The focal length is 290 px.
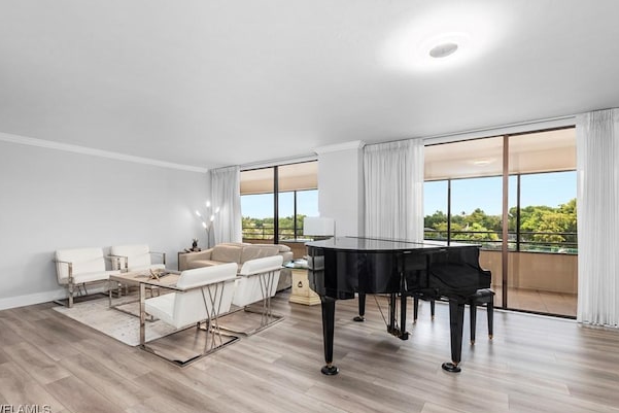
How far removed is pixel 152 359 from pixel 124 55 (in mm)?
2660

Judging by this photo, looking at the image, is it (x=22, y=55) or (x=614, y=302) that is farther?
(x=614, y=302)

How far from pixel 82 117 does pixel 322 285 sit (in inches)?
143

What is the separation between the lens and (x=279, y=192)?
6.86 metres

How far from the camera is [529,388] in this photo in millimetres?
2261

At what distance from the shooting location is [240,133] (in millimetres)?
4393

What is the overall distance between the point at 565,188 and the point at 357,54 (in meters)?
5.24

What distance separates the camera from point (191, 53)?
2247 mm

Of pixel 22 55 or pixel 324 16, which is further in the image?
pixel 22 55

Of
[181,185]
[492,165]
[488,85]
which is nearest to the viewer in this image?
[488,85]

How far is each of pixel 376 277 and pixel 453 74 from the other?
6.36ft

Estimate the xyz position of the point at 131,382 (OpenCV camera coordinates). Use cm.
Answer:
(-144, 142, 237)

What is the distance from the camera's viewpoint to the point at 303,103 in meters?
3.28

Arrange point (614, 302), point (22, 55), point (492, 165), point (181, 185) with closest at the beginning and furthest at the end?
point (22, 55), point (614, 302), point (492, 165), point (181, 185)

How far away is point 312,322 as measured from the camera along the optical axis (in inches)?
145

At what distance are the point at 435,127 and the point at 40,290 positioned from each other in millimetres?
6581

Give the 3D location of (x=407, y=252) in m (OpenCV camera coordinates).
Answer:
(0.84, 0.40, 2.51)

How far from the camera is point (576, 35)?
2.05 metres

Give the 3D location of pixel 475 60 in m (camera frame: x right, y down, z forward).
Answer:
(1.35, -1.19, 2.37)

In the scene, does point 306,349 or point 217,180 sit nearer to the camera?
point 306,349

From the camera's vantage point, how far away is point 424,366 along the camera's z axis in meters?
2.62

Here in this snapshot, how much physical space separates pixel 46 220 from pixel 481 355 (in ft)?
20.7

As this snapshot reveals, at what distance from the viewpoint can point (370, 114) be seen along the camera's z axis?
370 cm
